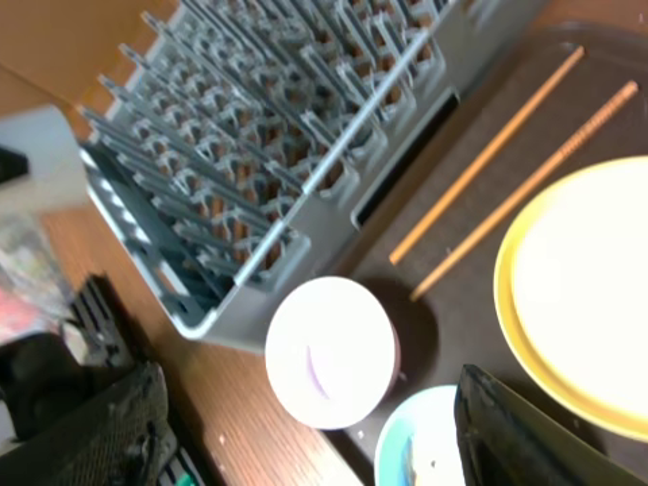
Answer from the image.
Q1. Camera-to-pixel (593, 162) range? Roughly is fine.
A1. Approximately 35 centimetres.

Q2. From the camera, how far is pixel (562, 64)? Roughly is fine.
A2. 38 centimetres.

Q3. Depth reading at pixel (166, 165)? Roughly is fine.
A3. Looks like 58 centimetres.

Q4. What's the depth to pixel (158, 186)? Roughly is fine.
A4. Pixel (158, 186) sits about 54 centimetres away.

